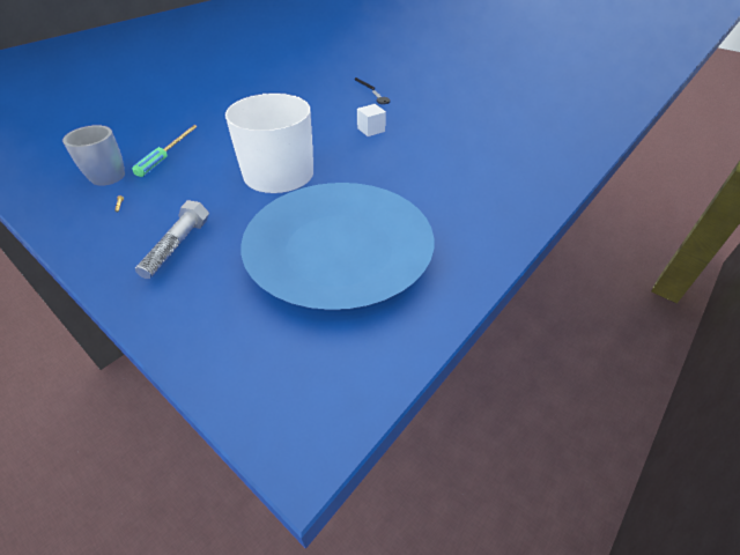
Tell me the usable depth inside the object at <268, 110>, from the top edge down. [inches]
2.8
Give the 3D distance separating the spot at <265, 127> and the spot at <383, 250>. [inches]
9.4
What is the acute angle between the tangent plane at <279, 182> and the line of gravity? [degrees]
3
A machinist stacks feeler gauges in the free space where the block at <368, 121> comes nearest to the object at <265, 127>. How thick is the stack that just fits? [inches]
3.9
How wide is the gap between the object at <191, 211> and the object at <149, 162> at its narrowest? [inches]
4.3
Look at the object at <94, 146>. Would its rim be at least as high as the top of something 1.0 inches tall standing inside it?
yep
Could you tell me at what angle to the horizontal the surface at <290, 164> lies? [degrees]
87
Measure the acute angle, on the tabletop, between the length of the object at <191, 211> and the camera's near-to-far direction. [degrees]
14
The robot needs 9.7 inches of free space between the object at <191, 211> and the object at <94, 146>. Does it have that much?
nope
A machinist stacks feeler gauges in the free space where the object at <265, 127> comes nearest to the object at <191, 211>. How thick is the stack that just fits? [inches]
2.7
